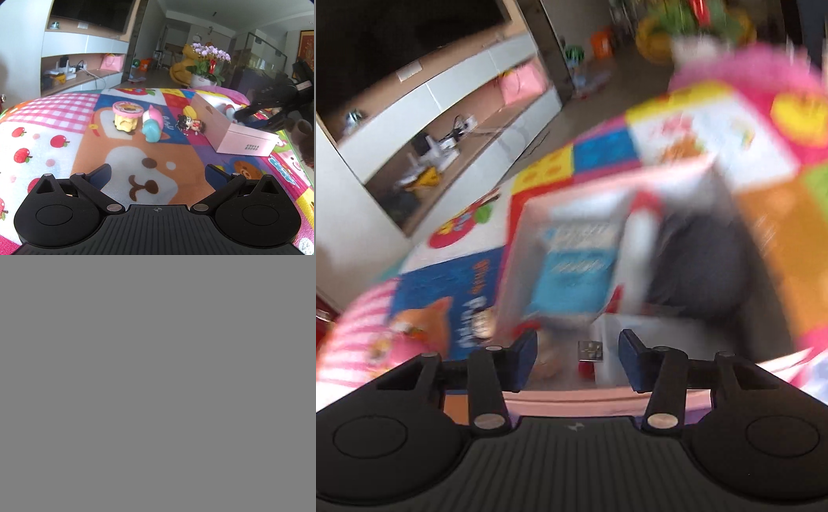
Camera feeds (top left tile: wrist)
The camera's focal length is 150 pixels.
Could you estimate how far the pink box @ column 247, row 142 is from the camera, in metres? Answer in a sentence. From where the picture was taken, the pink box @ column 247, row 142 is about 0.269 metres away.
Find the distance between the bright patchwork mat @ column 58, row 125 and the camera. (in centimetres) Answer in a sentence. Relative to the camera, the bright patchwork mat @ column 58, row 125 sits at a depth of 21.5 centimetres.
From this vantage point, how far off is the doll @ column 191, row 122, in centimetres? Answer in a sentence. The range from the camera to the doll @ column 191, row 122 is 31.6 centimetres.
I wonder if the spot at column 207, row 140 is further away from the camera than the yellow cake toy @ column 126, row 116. yes
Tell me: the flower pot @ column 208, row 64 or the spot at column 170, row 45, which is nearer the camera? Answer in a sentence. Of the flower pot @ column 208, row 64 and the spot at column 170, row 45, nearest the camera position is the flower pot @ column 208, row 64.
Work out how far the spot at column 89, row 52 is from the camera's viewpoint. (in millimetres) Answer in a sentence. Looking through the camera, the spot at column 89, row 52 is about 1272 millimetres away.
